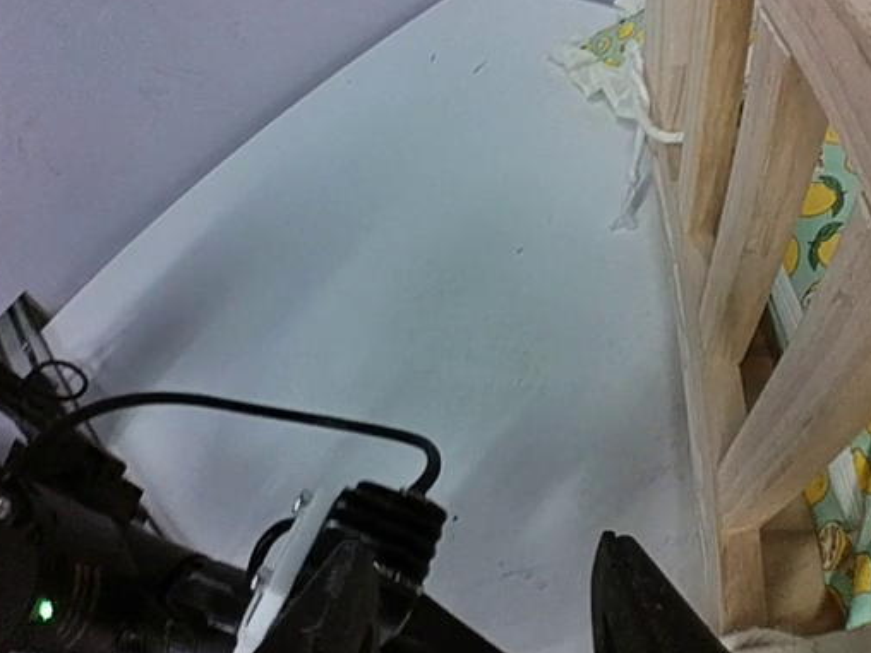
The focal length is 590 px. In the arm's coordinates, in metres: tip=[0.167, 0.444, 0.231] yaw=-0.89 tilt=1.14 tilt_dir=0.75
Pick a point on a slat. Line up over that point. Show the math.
Slat: at (782, 127)
Spot straight below the gripper: (553, 635)
Error right in the picture ≈ 0.081 m
Error up in the picture ≈ 0.095 m
Picture right, in the arm's axes = (cos(yaw), sin(yaw)) = (cos(-0.89), sin(-0.89)) = (0.629, -0.777)
Picture up, in the arm's axes = (-sin(yaw), cos(yaw)) = (0.777, 0.629)
Move = error right × picture right + error up × picture up = 0.081 × (0.629, -0.777) + 0.095 × (0.777, 0.629) = (0.125, -0.003) m
Target = tip + move = (0.167, 0.444) + (0.125, -0.003) = (0.292, 0.441) m
Distance to move = √(0.125² + (-0.003)²) = 0.125 m
Already lined up (within 0.02 m)? 0.125 ≥ 0.02, so no
